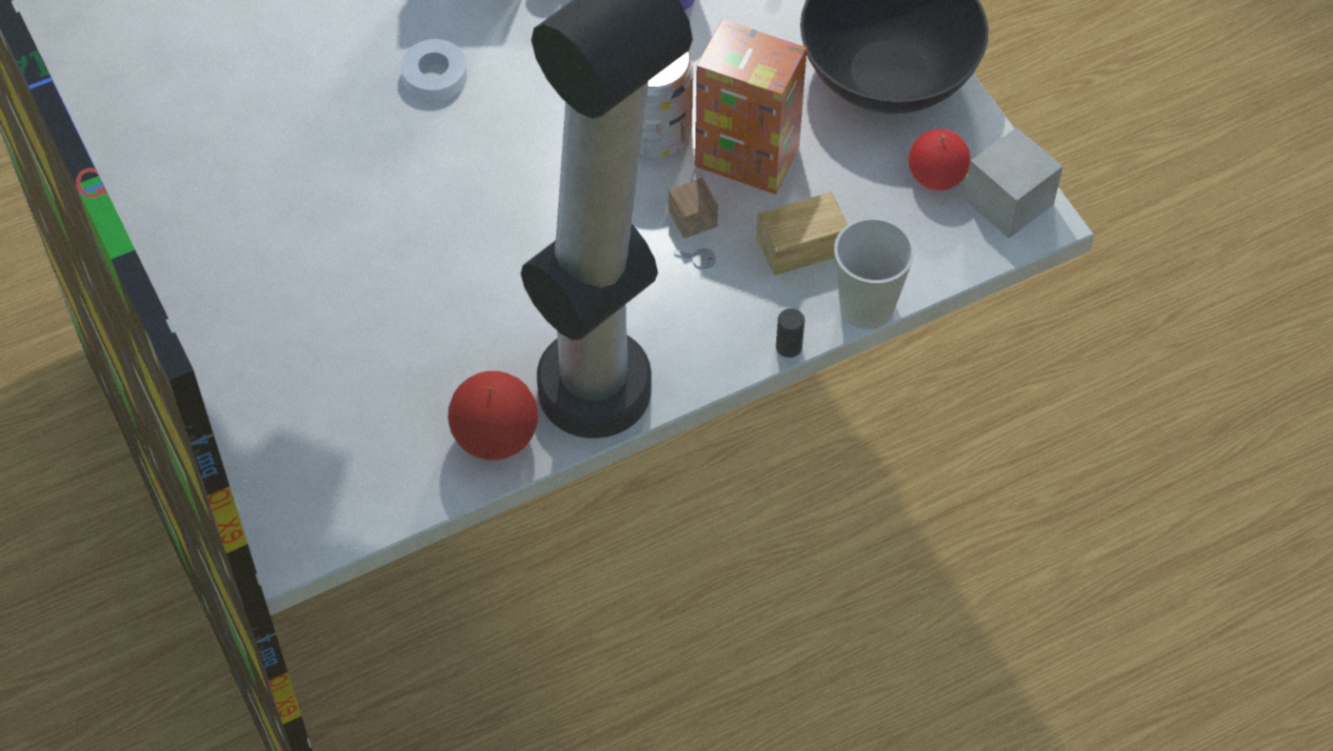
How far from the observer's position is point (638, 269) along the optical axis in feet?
6.877

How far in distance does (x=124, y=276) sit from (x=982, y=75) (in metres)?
1.981

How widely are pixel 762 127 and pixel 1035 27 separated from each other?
4.670 ft

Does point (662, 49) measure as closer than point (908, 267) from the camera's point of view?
Yes

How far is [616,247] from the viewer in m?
2.028

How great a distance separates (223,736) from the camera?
3.025 m

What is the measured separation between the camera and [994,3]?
3.665 m

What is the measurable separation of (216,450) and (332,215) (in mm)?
526

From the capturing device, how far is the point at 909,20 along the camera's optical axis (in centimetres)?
250.9

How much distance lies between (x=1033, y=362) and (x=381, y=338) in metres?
1.274

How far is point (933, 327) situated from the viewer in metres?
3.352

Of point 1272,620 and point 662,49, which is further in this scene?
point 1272,620

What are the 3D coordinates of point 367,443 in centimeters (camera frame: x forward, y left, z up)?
(225.5, 28.1, -6.4)

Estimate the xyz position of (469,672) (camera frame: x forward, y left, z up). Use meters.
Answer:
(3.072, 0.252, -0.380)

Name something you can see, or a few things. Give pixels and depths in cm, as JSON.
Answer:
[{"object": "cube", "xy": [692, 208], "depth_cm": 235.4}, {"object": "box", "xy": [748, 106], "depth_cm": 230.8}]

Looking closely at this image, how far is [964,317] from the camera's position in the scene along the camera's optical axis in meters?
3.361

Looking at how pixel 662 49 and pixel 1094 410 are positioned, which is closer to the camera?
pixel 662 49

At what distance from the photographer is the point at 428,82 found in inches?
96.84
